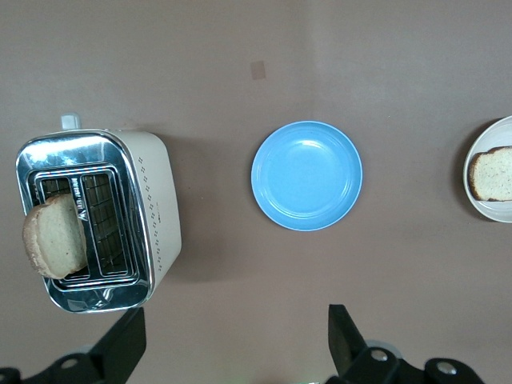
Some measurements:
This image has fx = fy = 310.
> Suppose the photo is turned upside down. Does the toaster located at (116, 174) end up nearer the top than the slice located at (54, 238)?
No
> Should someone who says the slice located at (54, 238) appears right of the gripper in the wrist camera view be corrected?
Yes
